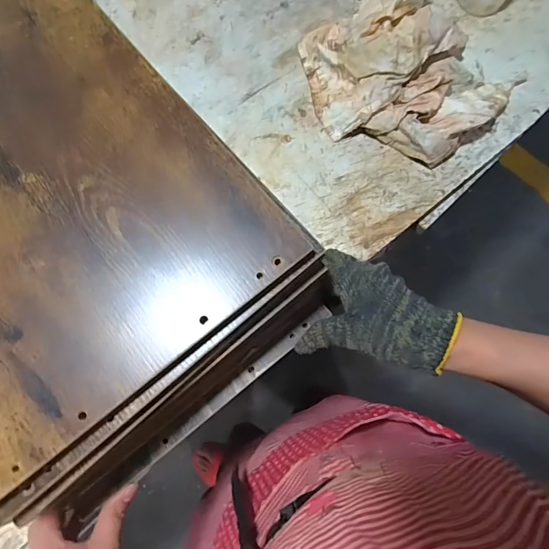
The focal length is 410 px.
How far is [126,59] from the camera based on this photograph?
12.47 inches

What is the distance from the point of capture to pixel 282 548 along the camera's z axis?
0.795 ft

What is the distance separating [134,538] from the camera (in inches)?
43.55

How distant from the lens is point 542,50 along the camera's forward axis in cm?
53.2

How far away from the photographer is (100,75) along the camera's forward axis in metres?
0.31

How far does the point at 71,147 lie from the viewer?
29.6cm

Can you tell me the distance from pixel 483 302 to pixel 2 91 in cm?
156.6

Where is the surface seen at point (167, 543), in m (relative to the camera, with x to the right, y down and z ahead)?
(-0.293, 0.735, 1.112)

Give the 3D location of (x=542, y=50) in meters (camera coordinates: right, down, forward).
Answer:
(0.344, -0.288, 0.531)

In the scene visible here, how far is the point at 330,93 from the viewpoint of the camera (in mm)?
483

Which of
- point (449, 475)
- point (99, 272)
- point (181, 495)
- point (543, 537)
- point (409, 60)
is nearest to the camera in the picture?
point (543, 537)

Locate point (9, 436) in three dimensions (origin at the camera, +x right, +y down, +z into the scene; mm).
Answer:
(-164, 100, 246)

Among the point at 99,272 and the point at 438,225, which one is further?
the point at 438,225

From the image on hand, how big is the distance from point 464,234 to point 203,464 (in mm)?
1179

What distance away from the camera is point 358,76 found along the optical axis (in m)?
0.46

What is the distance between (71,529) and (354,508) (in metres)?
0.25

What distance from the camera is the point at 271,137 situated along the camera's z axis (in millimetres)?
472

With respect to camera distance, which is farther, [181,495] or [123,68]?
[181,495]

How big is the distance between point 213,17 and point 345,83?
19.7cm

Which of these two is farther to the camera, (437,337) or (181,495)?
(181,495)

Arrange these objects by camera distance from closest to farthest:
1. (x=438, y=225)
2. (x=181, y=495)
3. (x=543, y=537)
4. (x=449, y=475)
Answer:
(x=543, y=537)
(x=449, y=475)
(x=181, y=495)
(x=438, y=225)

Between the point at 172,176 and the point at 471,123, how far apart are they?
337 mm

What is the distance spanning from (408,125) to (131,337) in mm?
365
